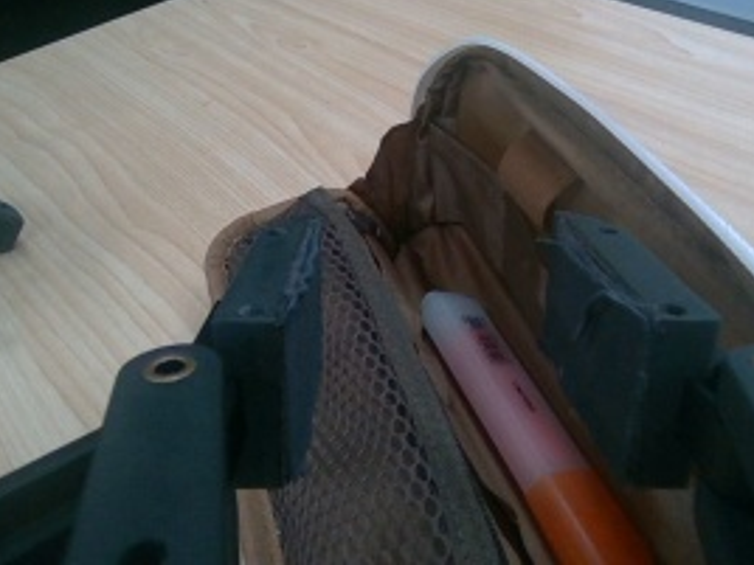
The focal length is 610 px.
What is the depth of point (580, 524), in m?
0.164
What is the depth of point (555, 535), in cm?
16.5
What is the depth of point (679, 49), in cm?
40.0
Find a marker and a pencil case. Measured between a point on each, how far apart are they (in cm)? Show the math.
Marker: pixel (586, 529), depth ≈ 16.3 cm
Pencil case: pixel (507, 156), depth ≈ 18.2 cm
Gap in the image plane ≈ 10.4 cm
Depth gap = 18.2 - 16.3 = 1.9 cm
Distance = √(gap in the image plane² + depth gap²) = √(10.4² + 1.9²) = 10.6 cm
